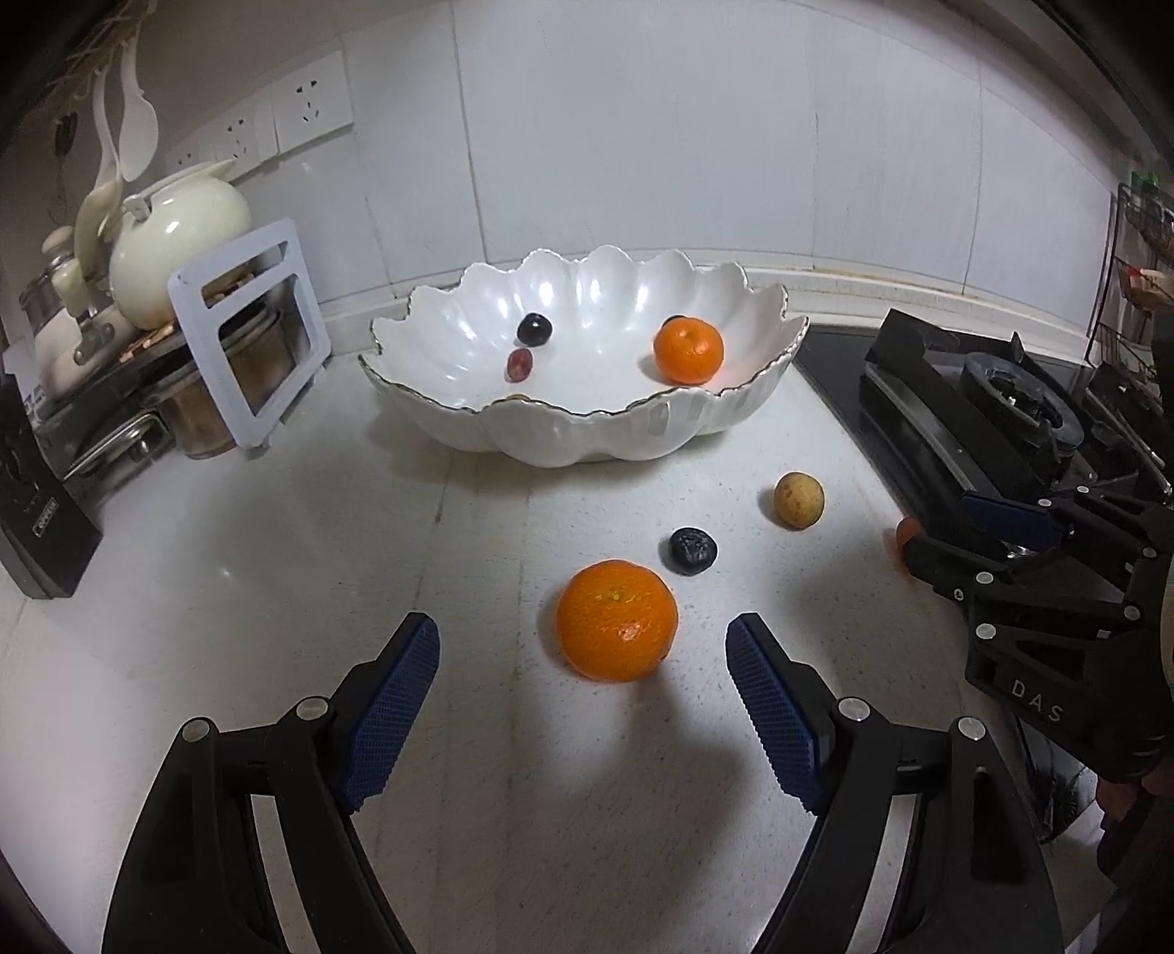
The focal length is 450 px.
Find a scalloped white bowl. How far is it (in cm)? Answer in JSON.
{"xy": [588, 434], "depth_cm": 19.1}
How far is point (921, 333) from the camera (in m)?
0.254
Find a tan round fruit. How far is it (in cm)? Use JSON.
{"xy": [798, 501], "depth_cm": 19.8}
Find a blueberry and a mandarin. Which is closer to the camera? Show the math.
Blueberry: at (692, 551), depth ~ 18.9 cm
Mandarin: at (617, 621), depth ~ 14.6 cm
Compare the depths: 14.6 < 18.9
Closer to the camera: mandarin
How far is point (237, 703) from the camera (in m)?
0.155
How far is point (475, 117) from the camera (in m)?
0.291
